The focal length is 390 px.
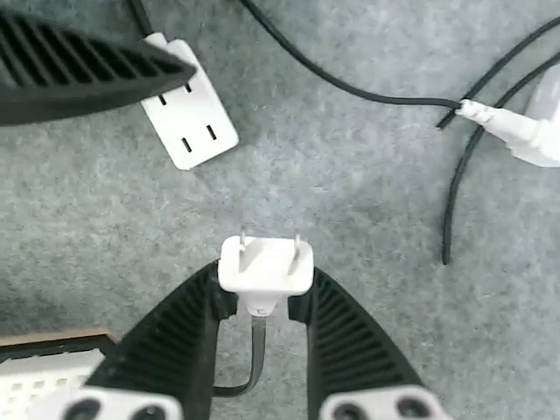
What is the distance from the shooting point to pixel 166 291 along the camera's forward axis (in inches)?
8.27

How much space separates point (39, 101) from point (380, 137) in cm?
15.8

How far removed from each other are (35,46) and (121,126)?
0.376 feet

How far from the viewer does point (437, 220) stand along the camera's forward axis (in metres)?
0.216

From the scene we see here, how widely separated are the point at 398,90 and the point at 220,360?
0.173m

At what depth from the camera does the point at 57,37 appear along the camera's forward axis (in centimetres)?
7.5

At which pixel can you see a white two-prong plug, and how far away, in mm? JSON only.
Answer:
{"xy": [264, 261], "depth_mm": 111}

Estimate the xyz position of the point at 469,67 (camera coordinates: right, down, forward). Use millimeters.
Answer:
(89, -70, 195)

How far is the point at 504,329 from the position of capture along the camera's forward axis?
0.794ft

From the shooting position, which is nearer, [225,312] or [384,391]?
[384,391]

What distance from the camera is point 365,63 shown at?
0.189 m

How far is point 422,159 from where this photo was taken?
0.673 ft

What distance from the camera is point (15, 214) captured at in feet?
0.624

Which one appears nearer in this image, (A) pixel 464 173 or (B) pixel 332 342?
(B) pixel 332 342

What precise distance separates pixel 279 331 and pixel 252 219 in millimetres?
68

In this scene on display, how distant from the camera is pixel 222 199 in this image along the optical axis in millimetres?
200

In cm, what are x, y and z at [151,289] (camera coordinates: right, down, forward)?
(-7.2, 4.2, 20.9)

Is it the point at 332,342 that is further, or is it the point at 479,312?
the point at 479,312
